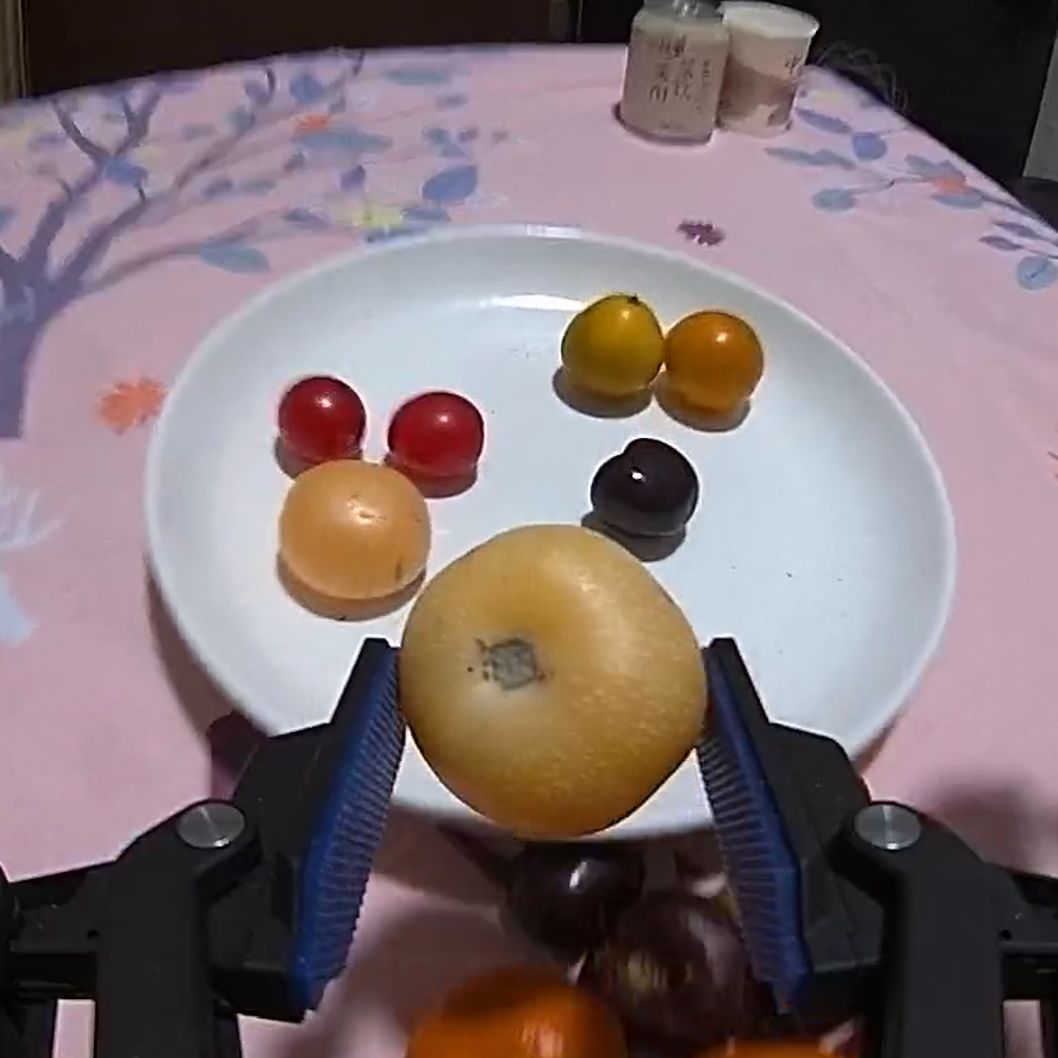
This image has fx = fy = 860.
Does nudging the dark plum on its left side, as the camera sees it, move it farther or closer, relative to the pale orange fruit near (353, 531)? Answer in JSON. Answer: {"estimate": "farther"}
If the photo is rotated 180 degrees, on which side of the pale orange fruit near (353, 531) does the round yellow pear appear, right or left? Answer in JSON. Answer: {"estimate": "left"}
In the OpenGL convention, where the camera looks down the negative z axis, which object has a z value nearer to zero, the dark plum or the round yellow pear? Answer in JSON. Answer: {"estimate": "the round yellow pear"}
With y measured upward from the image's bottom edge, is the y of the round yellow pear less than the y of the dark plum? Answer in JSON. Answer: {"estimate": "yes"}
If a second camera were placed far out along the first camera's view direction, facing back at it, which object would it see as closer, the round yellow pear or the pale orange fruit near (353, 531)? Answer in JSON. Answer: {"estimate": "the pale orange fruit"}
